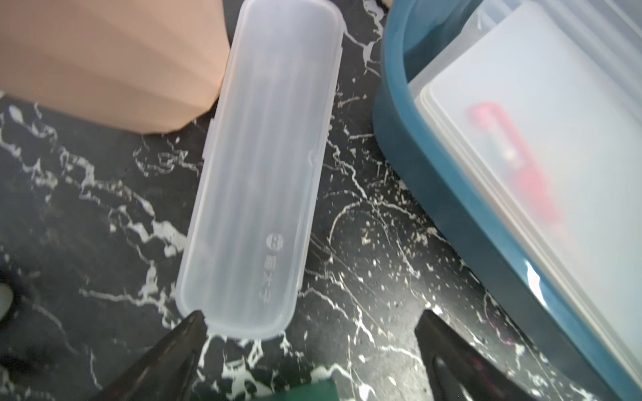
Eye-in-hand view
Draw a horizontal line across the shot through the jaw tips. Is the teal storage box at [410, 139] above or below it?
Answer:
above
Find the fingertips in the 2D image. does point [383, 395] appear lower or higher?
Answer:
lower
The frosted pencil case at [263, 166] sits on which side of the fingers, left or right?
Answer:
left
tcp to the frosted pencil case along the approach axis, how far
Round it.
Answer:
8 centimetres
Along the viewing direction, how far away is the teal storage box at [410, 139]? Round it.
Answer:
9 centimetres
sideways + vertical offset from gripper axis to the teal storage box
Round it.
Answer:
4 centimetres right; 7 centimetres up
